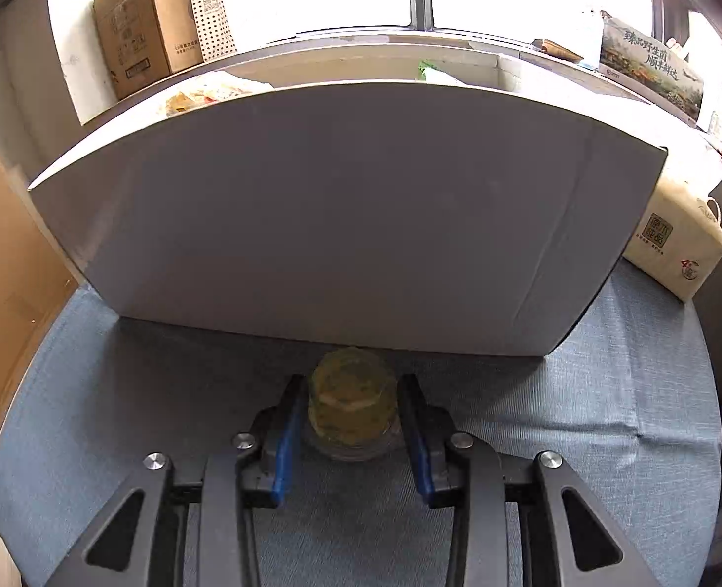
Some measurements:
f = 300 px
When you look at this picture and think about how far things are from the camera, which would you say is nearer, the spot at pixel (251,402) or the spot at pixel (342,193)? spot at pixel (342,193)
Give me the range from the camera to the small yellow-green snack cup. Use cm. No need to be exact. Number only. 11
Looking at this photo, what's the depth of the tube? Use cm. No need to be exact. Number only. no tube visible
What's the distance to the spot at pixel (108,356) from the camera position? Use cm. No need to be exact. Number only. 15
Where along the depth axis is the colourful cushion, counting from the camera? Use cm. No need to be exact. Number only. no colourful cushion visible
